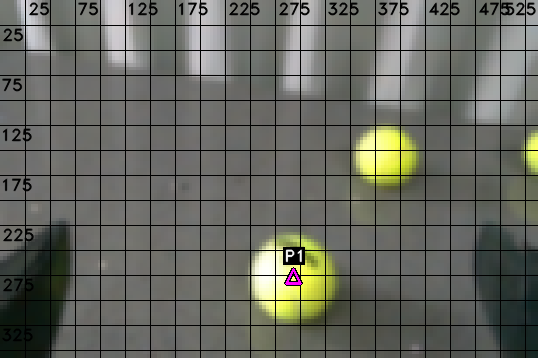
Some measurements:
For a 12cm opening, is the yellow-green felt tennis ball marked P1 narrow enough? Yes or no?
Yes
